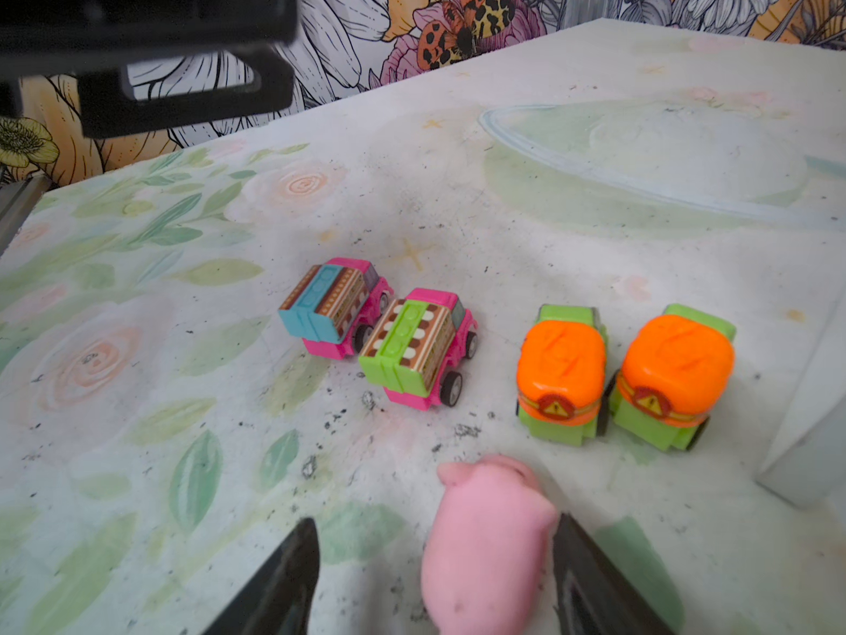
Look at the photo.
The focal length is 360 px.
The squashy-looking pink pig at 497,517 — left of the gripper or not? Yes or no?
no

